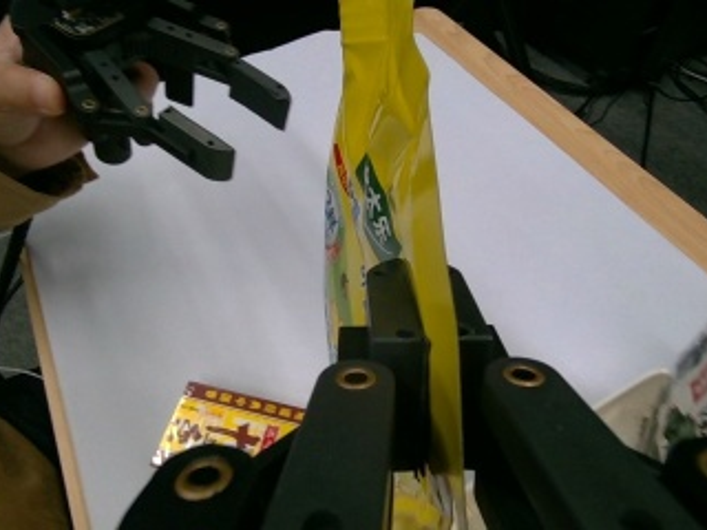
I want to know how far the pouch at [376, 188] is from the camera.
around 4.4 in
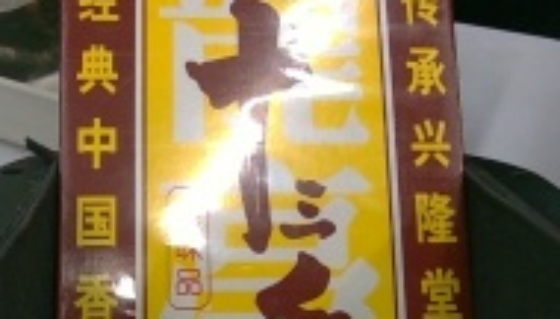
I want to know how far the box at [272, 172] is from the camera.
around 3.3 in
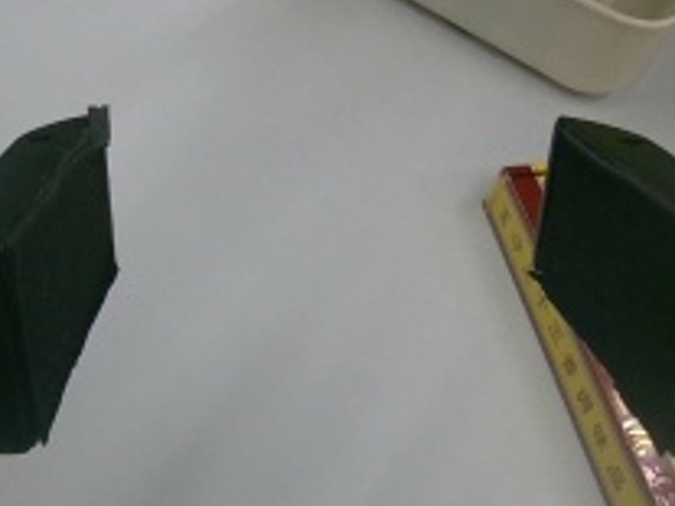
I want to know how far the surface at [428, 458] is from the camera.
around 8.8 in
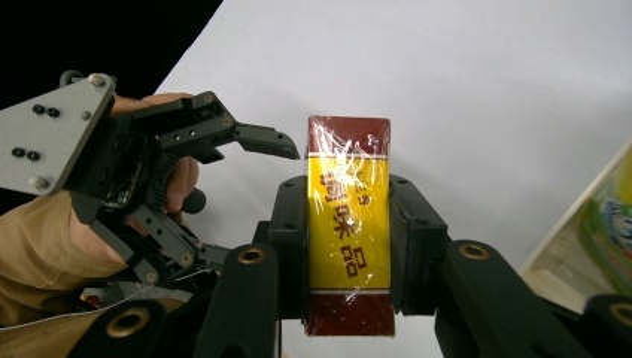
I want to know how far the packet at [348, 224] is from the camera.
around 3.6 in
